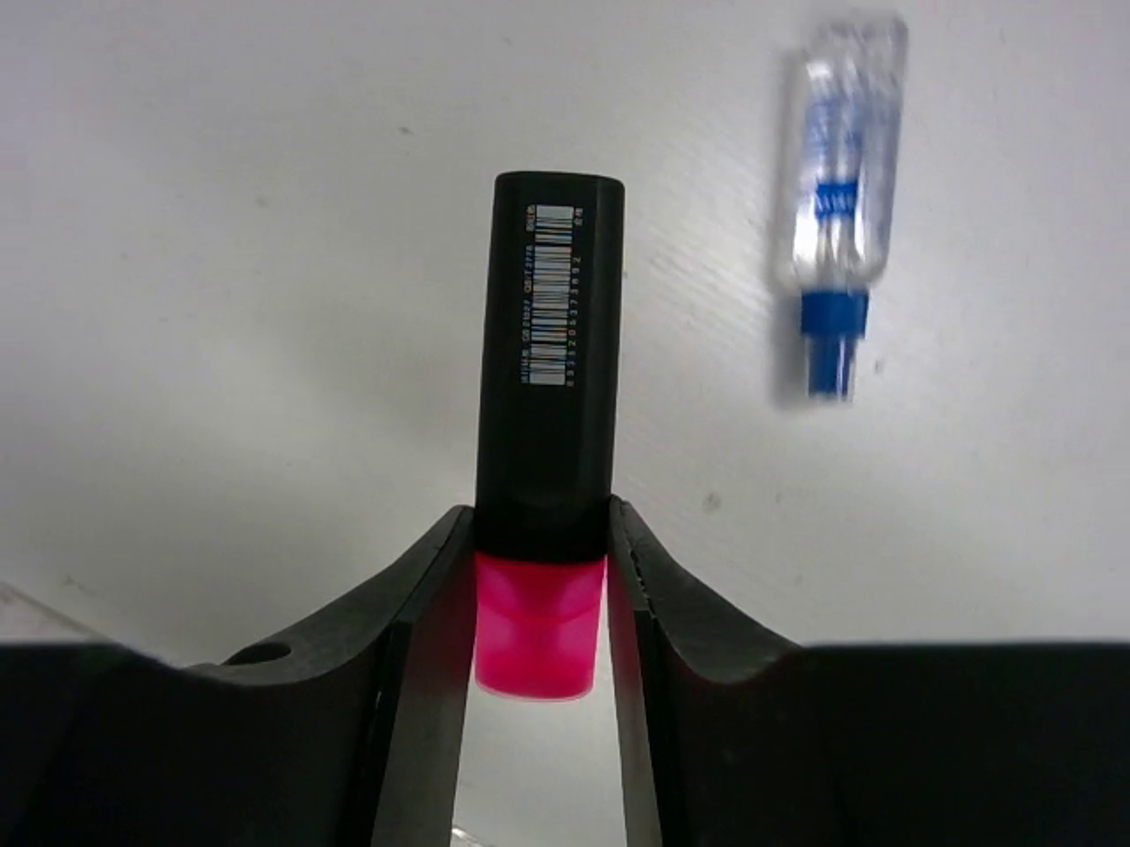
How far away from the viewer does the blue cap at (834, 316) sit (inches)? approx. 9.5 in
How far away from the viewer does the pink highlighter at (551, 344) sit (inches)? approx. 5.1 in
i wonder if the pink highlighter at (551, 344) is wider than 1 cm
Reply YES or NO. YES
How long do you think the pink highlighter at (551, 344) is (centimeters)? approx. 10.2 cm
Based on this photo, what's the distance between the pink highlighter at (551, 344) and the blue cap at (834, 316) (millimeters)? approx. 149 mm
